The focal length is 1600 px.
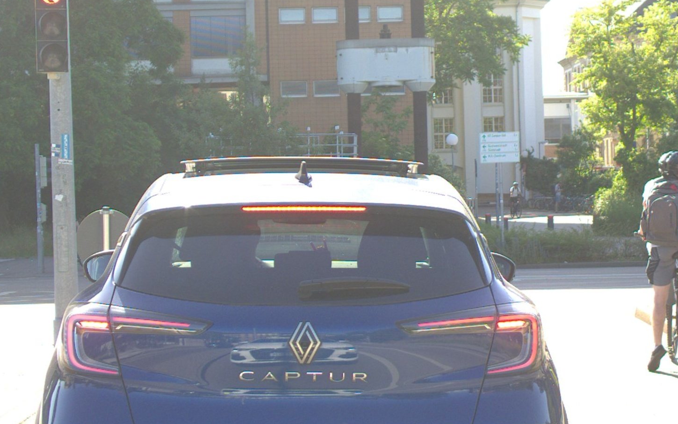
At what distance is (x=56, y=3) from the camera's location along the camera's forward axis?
5200cm

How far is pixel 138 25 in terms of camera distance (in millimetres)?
54679

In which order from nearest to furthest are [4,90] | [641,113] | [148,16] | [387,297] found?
[387,297] → [4,90] → [148,16] → [641,113]

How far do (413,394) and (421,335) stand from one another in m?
0.18

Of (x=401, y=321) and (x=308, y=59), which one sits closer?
(x=401, y=321)

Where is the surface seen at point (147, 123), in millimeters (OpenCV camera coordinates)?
(-6514, -2997, 54503)

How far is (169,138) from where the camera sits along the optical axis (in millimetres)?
54155

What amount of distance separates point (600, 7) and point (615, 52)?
332 centimetres

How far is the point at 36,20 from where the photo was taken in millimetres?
60233

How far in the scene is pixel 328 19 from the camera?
261ft

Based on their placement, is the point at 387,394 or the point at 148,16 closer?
the point at 387,394

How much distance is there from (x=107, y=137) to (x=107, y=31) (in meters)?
4.41

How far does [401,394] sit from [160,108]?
57.3m

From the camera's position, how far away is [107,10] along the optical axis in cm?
5404

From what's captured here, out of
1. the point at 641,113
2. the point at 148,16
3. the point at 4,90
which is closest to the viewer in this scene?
the point at 4,90

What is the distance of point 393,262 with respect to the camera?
5.06 metres

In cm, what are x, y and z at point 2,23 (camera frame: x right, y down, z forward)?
(-1069, -596, 5101)

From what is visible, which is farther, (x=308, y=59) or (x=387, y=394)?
(x=308, y=59)

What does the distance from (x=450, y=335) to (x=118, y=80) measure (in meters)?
48.5

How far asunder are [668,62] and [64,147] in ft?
111

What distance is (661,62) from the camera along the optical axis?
2974 inches

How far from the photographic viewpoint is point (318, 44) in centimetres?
7946

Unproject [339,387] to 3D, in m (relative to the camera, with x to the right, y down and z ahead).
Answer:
(0.00, 0.53, 4.87)
